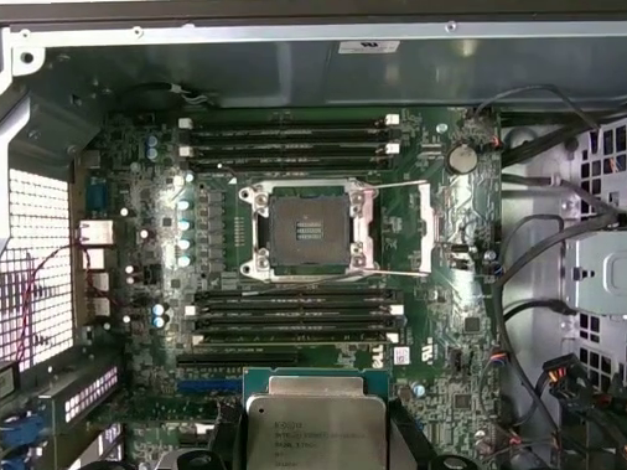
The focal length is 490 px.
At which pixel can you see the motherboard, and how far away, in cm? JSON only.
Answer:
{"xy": [450, 368], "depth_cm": 36.6}

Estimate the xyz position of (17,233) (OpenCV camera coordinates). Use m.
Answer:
(-0.153, -0.001, 0.245)

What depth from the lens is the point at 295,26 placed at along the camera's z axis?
0.739 feet

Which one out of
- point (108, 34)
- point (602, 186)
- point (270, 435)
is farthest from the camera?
point (602, 186)

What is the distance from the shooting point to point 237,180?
360 millimetres

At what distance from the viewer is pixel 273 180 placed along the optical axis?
0.361 metres

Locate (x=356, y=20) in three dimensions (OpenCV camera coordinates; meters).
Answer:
(0.019, -0.098, 0.228)

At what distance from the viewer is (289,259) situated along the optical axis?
14.17 inches

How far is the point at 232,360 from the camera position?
35.8 centimetres

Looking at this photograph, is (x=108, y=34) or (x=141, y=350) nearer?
(x=108, y=34)

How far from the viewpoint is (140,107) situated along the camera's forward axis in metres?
0.340

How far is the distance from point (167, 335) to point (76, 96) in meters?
0.178

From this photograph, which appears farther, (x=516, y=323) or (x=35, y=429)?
(x=516, y=323)

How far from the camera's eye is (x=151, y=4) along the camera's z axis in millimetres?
213

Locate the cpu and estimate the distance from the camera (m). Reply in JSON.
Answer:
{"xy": [316, 454], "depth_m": 0.142}

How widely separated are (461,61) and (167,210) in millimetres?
220

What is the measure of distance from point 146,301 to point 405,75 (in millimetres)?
237

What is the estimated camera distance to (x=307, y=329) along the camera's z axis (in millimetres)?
360

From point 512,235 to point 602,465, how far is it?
0.524 ft
